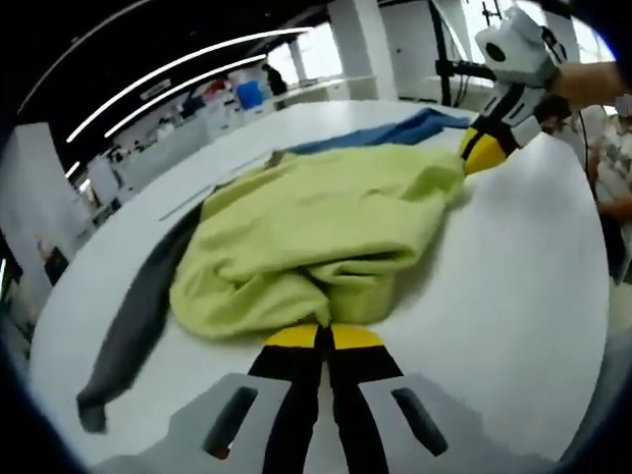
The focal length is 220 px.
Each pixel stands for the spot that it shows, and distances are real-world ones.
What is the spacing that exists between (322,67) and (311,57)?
0.508 meters

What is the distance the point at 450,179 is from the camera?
0.165 metres

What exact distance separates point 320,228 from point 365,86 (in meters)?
4.232

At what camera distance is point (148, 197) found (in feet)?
1.773

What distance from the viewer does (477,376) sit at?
0.236 feet

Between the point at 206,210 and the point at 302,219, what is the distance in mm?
175

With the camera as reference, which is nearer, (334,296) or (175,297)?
(334,296)

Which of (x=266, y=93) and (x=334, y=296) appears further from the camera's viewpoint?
(x=266, y=93)

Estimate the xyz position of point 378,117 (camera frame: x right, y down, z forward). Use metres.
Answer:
(0.145, -0.279, 0.437)

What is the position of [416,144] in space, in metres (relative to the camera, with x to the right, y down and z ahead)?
(0.153, -0.142, 0.285)

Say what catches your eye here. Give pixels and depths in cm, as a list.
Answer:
- garment [315, 232]: 13.8 cm

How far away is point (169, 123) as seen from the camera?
13.591 feet

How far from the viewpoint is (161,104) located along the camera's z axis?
13.200ft

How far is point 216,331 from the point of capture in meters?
0.131

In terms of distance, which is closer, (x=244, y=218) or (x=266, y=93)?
(x=244, y=218)

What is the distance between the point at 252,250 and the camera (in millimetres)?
160

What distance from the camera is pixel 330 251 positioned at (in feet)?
0.393

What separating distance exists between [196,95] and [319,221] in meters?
6.751
